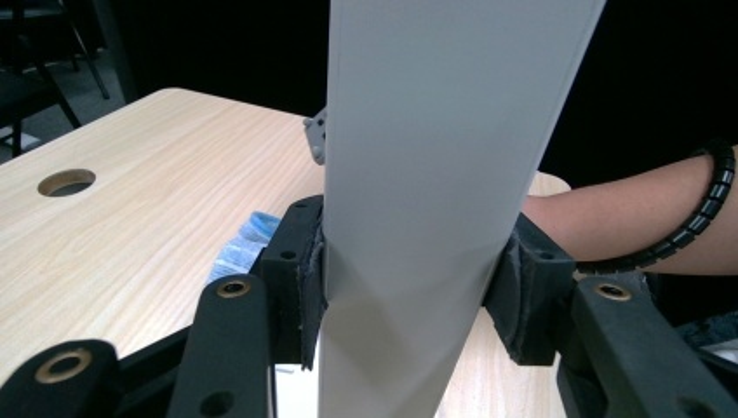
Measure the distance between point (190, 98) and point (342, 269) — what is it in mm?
567

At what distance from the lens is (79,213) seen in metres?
0.352

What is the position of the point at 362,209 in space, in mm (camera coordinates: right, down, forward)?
(-1, 0, 81)

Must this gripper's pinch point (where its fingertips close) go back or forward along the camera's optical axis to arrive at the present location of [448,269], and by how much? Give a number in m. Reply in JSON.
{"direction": "back", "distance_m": 0.025}

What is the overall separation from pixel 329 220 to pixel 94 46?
8.415ft

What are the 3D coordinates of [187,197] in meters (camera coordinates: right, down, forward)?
(-0.182, -0.011, 0.380)

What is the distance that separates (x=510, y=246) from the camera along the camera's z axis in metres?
0.085

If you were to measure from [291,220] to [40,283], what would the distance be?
310 millimetres

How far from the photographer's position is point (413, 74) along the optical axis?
0.065 m

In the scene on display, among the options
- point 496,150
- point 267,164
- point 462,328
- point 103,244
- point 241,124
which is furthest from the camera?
point 241,124

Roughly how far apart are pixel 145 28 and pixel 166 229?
4.189 feet

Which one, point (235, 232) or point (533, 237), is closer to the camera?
point (533, 237)

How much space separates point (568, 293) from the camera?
7.6cm

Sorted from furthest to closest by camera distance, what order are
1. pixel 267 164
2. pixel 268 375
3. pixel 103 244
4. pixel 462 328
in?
1. pixel 267 164
2. pixel 103 244
3. pixel 462 328
4. pixel 268 375

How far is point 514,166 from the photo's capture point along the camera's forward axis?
73mm

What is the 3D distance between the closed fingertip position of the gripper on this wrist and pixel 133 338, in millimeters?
242

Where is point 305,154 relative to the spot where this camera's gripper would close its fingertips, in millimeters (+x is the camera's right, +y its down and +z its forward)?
(-86, -73, 350)

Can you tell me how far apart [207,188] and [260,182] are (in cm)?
5.4

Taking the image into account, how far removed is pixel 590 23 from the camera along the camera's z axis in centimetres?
5.9

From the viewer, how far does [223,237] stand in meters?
0.341

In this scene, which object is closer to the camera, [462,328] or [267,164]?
[462,328]

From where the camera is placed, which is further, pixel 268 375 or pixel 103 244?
pixel 103 244

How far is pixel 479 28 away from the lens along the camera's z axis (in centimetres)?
6.0

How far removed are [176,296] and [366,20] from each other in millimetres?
287

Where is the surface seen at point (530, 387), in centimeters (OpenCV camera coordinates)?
(11.2, 12.3, 25.7)

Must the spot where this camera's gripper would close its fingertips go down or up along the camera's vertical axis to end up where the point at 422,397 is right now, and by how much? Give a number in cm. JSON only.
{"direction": "down", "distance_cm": 5.6}

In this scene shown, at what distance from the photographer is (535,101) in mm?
66
